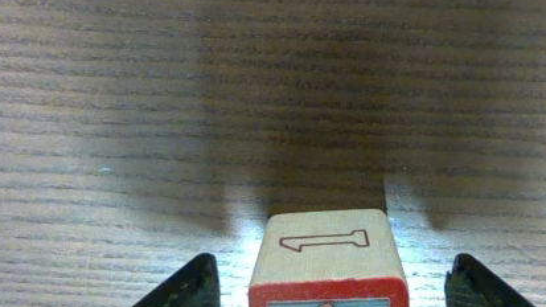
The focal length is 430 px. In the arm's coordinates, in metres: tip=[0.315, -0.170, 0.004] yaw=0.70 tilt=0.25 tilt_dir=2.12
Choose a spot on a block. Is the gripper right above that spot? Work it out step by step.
Block: pixel (325, 253)
Where the gripper would land: (325, 279)
Offset right in the picture ≈ 0.000 m
Offset up in the picture ≈ 0.009 m
Picture right, in the arm's axes = (cos(yaw), sin(yaw)) = (cos(0.70), sin(0.70)) = (0.765, 0.644)
Picture up, in the arm's axes = (-sin(yaw), cos(yaw)) = (-0.644, 0.765)
Move = offset right · picture right + offset up · picture up = 0.000 · (0.765, 0.644) + 0.009 · (-0.644, 0.765) = (-0.006, 0.007) m
Goal = tip + move = (0.315, -0.170) + (-0.006, 0.007) = (0.309, -0.163) m
Distance to move = √((-0.006)² + 0.007²) = 0.009 m
Lined up (within 0.02 m)? 0.009 < 0.02, so yes
